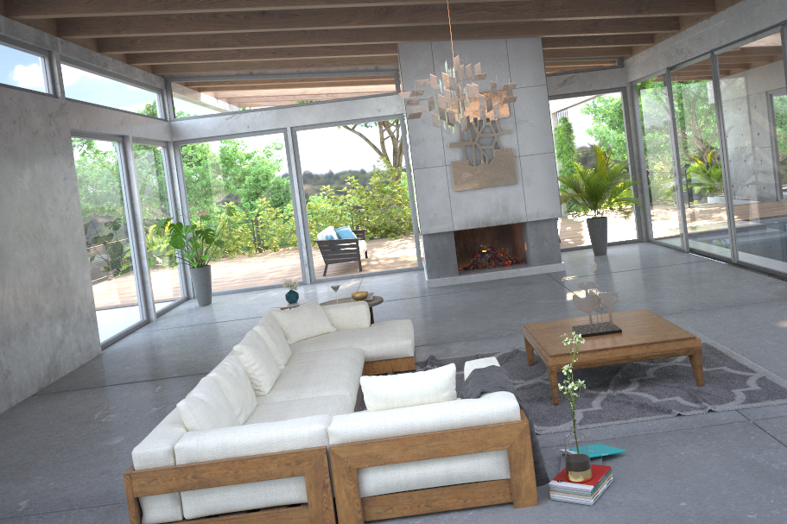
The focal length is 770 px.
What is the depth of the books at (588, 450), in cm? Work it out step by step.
Endpoints: (560, 449), (625, 451)
True span: about 35.8 cm
Span in pixels = sqrt((625 - 560)^2 + (451 - 449)^2) = 65 px
Depth = focal length * true span / span in pixels = 770 * 35.8 / 65 = 424.1 cm
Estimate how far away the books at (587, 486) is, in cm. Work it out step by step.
Endpoints: (549, 487), (611, 475)
True span: about 31.5 cm
Span in pixels = sqrt((611 - 549)^2 + (487 - 475)^2) = 63 px
Depth = focal length * true span / span in pixels = 770 * 31.5 / 63 = 385.0 cm
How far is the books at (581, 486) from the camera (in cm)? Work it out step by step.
Endpoints: (551, 480), (605, 480)
True span: about 27.1 cm
Span in pixels = 605 - 551 = 54 px
Depth = focal length * true span / span in pixels = 770 * 27.1 / 54 = 386.4 cm
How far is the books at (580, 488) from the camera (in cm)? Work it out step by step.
Endpoints: (550, 491), (611, 482)
True span: about 31.0 cm
Span in pixels = sqrt((611 - 550)^2 + (491 - 482)^2) = 62 px
Depth = focal length * true span / span in pixels = 770 * 31.0 / 62 = 385.0 cm
